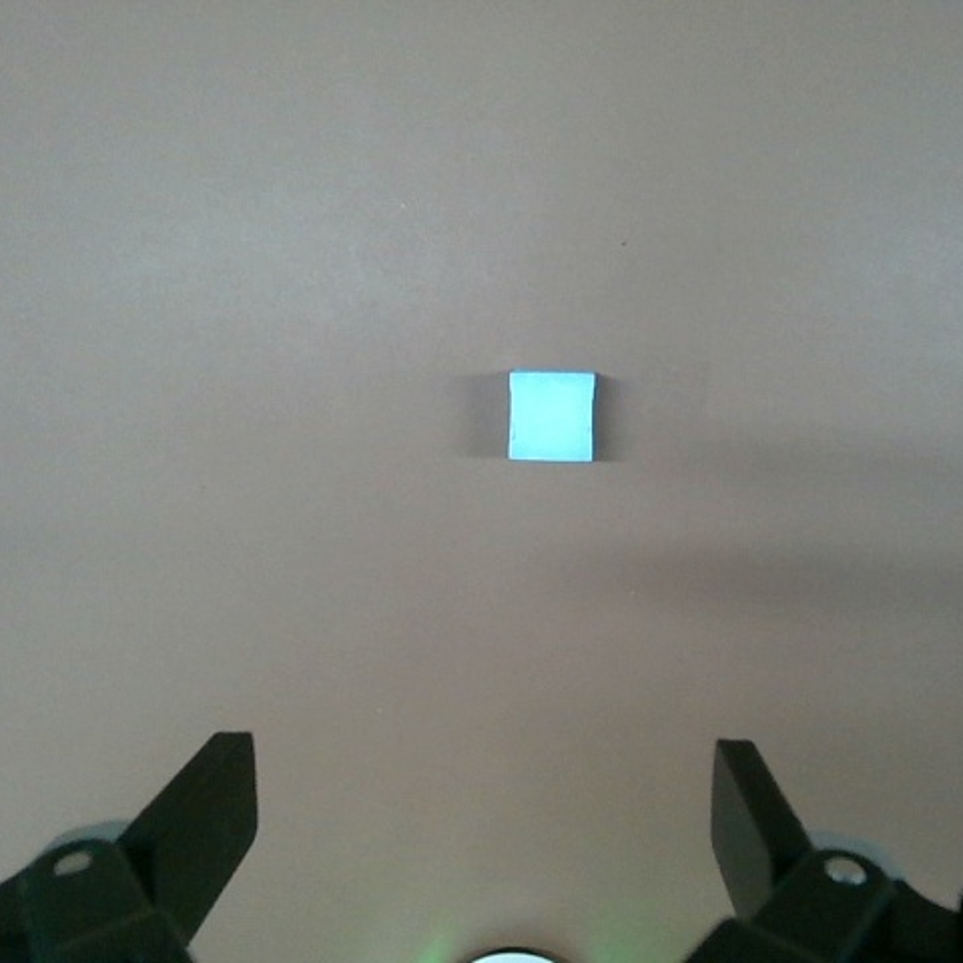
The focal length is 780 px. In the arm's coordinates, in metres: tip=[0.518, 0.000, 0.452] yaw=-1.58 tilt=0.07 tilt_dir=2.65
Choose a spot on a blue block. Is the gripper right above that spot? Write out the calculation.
Blue block: pixel (552, 402)
Where the gripper would land: (539, 483)
Offset right in the picture ≈ 0.012 m
Offset up in the picture ≈ 0.066 m
Picture right, in the arm's axes = (cos(yaw), sin(yaw)) = (cos(-1.58), sin(-1.58)) = (-0.009, -1.000)
Picture up, in the arm's axes = (-sin(yaw), cos(yaw)) = (1.000, -0.009)
Move = offset right × picture right + offset up × picture up = 0.012 × (-0.009, -1.000) + 0.066 × (1.000, -0.009) = (0.066, -0.013) m
New position = tip + move = (0.518, 0.000) + (0.066, -0.013) = (0.584, -0.013) m
Length of the move = √(0.066² + (-0.013)²) = 0.067 m
Lined up (within 0.02 m)? 0.067 ≥ 0.02, so no
